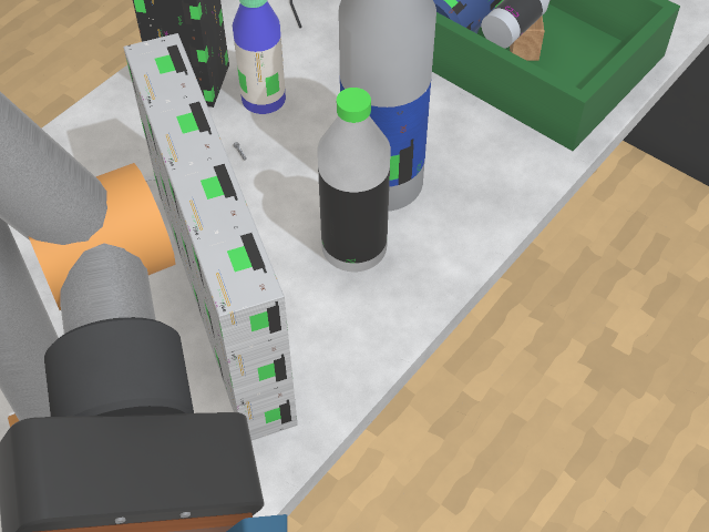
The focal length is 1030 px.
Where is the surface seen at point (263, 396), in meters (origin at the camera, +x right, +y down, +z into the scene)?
(-0.078, 0.111, 0.878)

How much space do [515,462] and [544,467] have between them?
0.167ft

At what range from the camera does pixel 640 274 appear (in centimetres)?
206.2

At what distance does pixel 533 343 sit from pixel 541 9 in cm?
92.7

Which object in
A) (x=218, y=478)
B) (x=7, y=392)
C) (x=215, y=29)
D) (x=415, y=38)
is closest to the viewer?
(x=218, y=478)

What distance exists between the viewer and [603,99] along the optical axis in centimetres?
112.3

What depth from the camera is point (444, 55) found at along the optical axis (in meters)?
1.179

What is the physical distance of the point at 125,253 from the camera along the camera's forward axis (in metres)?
0.570

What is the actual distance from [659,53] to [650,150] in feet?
3.513

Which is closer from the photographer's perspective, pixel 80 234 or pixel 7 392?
pixel 80 234

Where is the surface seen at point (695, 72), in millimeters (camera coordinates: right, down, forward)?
(670, -380, 2024)

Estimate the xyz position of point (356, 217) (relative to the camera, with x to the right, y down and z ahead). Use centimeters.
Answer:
(0.2, -4.5, 97.2)

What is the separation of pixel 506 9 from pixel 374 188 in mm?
323

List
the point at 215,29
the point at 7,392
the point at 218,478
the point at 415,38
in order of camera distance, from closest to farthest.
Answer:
the point at 218,478, the point at 7,392, the point at 415,38, the point at 215,29

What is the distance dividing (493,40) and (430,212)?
0.736 feet

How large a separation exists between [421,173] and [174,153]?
0.312 meters

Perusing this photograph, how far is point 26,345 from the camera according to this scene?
663 millimetres

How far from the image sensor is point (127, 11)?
2.527m

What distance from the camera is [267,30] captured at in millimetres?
1083

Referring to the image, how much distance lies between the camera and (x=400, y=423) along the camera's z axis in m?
1.868

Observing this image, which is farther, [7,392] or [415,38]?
[415,38]

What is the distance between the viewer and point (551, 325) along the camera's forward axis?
6.534 feet

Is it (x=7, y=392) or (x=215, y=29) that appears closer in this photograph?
(x=7, y=392)
